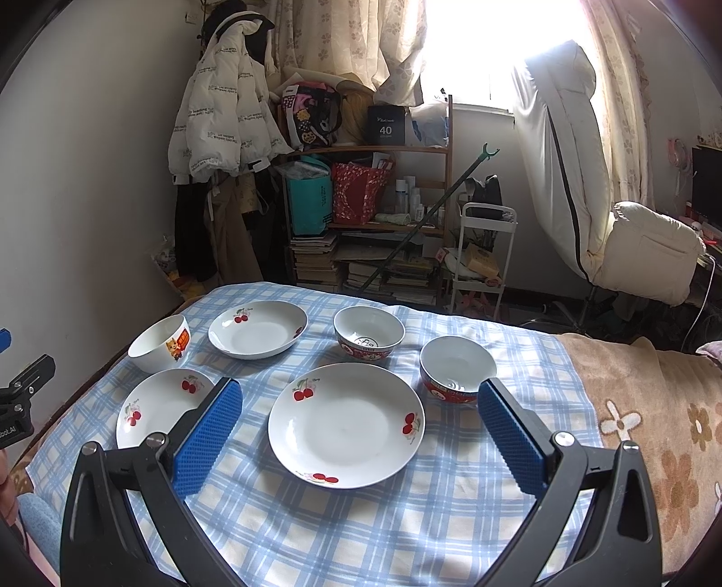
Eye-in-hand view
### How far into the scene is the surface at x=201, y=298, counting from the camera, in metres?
0.657

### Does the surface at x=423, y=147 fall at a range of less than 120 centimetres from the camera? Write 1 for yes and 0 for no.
1

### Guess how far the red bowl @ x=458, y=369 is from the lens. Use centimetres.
38.9

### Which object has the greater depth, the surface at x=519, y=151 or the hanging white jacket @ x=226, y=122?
surface at x=519, y=151

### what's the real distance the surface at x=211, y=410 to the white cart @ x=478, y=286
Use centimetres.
96.0

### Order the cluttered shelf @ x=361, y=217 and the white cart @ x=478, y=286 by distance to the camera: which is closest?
white cart

